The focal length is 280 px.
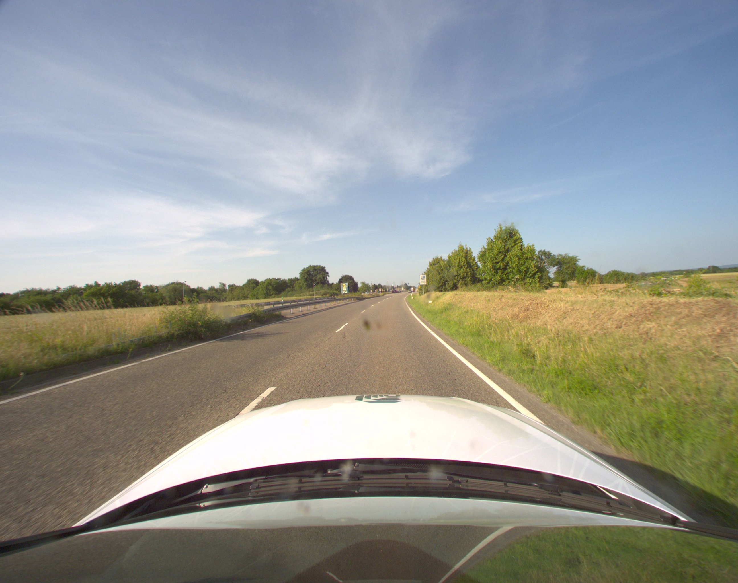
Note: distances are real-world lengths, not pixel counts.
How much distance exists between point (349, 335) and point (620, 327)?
23.2ft

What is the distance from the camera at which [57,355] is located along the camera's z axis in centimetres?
544

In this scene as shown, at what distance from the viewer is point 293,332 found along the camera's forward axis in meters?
10.5

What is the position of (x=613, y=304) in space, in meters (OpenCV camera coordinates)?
(4.86, 0.29, 5.61)

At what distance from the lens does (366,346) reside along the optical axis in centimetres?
770

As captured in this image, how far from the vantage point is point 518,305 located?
30.5ft

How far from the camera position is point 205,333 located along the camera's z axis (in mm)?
8938

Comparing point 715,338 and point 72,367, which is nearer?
point 715,338

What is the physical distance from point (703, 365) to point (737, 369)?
256 mm

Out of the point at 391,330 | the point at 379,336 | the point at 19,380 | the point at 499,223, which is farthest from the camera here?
the point at 499,223

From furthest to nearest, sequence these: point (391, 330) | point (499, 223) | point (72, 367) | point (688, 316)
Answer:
1. point (499, 223)
2. point (391, 330)
3. point (72, 367)
4. point (688, 316)

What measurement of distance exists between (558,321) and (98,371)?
9.89m

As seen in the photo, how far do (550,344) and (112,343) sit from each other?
984 cm

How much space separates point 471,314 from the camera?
37.0 ft

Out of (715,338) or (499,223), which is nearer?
(715,338)

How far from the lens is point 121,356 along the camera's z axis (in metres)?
6.37

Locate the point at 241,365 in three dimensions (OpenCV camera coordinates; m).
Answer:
(-2.77, 1.56, 5.75)

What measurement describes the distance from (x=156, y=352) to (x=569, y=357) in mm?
9424

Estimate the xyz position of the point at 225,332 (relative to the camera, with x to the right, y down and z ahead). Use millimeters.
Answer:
(-5489, 1533, 10182)

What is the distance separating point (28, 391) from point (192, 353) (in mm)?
2819

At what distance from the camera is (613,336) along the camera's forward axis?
4685mm

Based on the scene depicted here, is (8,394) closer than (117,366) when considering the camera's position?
Yes

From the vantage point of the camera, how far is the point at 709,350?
131 inches
